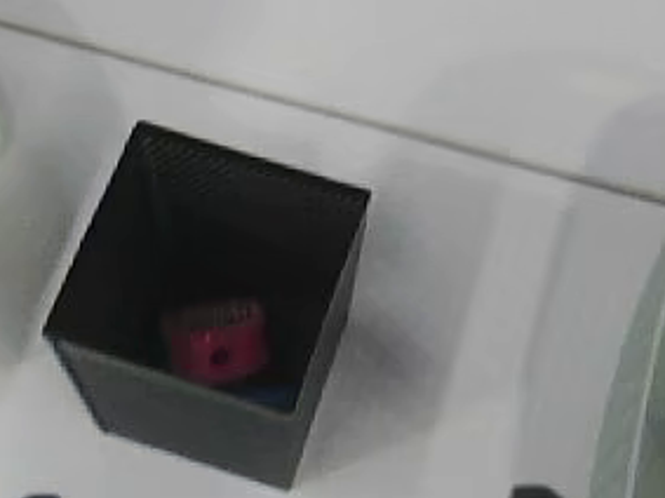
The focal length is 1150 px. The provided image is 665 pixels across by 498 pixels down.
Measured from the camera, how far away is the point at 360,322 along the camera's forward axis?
423mm

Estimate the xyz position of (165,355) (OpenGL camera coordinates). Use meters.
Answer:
(-0.059, -0.038, -0.406)

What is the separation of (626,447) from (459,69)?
0.194 meters

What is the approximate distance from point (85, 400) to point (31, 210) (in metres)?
0.105

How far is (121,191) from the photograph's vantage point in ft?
1.083

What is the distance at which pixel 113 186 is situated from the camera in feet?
1.055

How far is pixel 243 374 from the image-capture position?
15.34 inches

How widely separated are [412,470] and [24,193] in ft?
0.592

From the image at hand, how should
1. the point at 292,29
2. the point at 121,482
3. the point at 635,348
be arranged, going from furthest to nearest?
the point at 292,29 → the point at 121,482 → the point at 635,348

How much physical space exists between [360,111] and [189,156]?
0.137 metres

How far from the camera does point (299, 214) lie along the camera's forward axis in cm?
34.9

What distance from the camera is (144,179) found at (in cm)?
34.6

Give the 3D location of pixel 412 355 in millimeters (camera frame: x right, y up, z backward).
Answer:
(29, -39, -418)

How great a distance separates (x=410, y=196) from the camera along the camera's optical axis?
17.46 inches

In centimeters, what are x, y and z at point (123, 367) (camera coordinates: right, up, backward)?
(-5.6, -3.2, -30.8)

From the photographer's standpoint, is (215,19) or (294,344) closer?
(294,344)

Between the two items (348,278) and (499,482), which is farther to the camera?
(499,482)

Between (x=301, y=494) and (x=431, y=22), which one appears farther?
(x=431, y=22)

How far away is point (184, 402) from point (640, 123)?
231mm

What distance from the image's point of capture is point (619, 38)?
473 millimetres

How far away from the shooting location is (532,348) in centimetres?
42.1

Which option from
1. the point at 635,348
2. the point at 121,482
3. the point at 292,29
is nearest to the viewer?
the point at 635,348

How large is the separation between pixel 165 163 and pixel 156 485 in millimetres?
121
